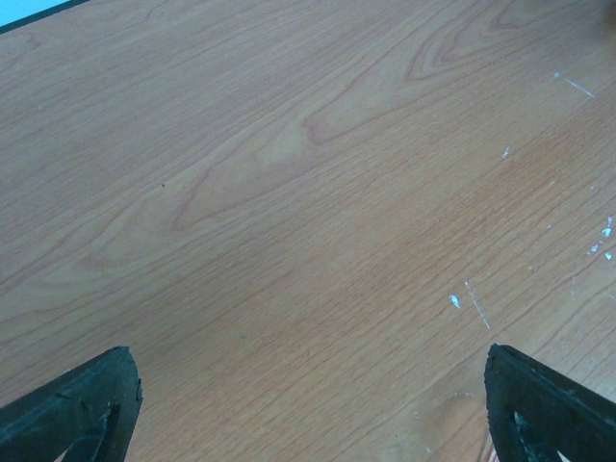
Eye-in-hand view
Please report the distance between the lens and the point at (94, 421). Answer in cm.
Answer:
7.7 cm
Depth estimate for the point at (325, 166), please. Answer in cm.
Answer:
24.7 cm
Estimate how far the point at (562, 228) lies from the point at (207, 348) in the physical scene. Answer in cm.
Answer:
23.0 cm
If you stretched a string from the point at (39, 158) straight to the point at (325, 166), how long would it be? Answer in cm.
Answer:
18.5 cm
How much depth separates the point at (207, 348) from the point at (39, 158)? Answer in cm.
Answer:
3.8 cm
